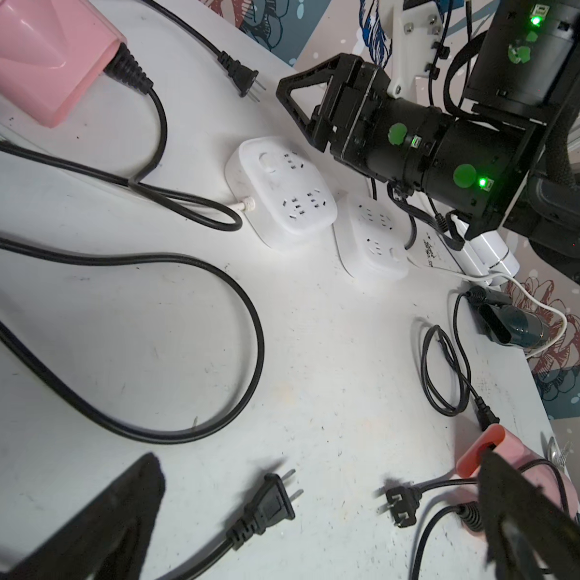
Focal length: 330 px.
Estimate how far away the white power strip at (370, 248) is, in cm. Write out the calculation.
Physical size: about 9.6 cm
Opposite edges: (358, 195), (378, 279)
Size in pixels = sqrt((378 - 358)^2 + (279 - 195)^2) = 86 px
Depth = focal length * physical size / size in pixels = 330 * 9.6 / 86 = 36.8 cm
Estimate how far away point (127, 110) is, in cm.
25.4
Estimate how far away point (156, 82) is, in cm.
28.3
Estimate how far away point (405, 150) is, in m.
0.25
